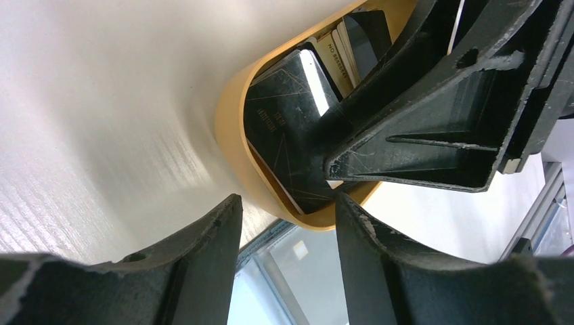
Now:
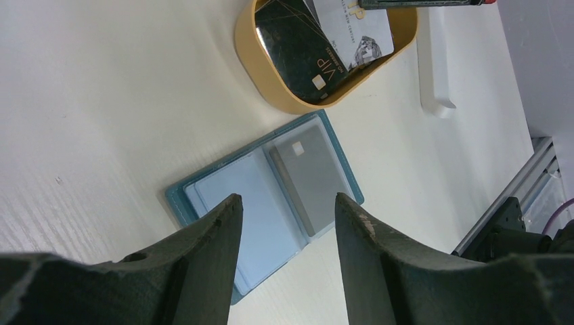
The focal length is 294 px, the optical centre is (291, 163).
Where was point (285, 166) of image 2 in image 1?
[284, 277]
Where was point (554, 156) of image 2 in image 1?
[562, 183]
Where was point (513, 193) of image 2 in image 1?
[524, 233]
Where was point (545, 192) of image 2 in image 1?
[553, 224]
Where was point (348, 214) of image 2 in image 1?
on the gripper
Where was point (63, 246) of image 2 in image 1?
out of view
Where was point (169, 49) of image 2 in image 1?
[116, 144]
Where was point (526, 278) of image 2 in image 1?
on the gripper
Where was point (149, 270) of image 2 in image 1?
on the gripper
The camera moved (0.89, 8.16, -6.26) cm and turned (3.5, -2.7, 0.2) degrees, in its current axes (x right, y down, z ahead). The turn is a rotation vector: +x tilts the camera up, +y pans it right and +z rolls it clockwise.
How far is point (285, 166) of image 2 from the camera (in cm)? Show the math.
Match in image 1: (284, 277)
Lens distortion: small
Without the rotation = (284, 277) rotated by (-3.5, 2.7, -0.2) degrees = (298, 298)
Shift in y = 298 - 166 = 132 px
Pixels from centre = 298 - 163 = 135 px
Depth = (focal length × move down - pixels from centre × move ahead) / shift = (294 × 8.16 - 135 × (-6.26)) / 132 = (2399.04 - (-845.1)) / 132 = 3244.14 / 132 = 24.6 cm
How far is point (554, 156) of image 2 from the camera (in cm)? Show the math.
Match in image 1: (562, 183)
Lens distortion: small
Without the rotation = (562, 183) rotated by (-3.5, 2.7, -0.2) degrees = (591, 201)
Shift in y = 201 - 156 = 45 px
Pixels from centre = 201 - 163 = 38 px
Depth = (focal length × move down - pixels from centre × move ahead) / shift = (294 × 8.16 - 38 × (-6.26)) / 45 = (2399.04 - (-237.88)) / 45 = 2636.92 / 45 = 58.6 cm
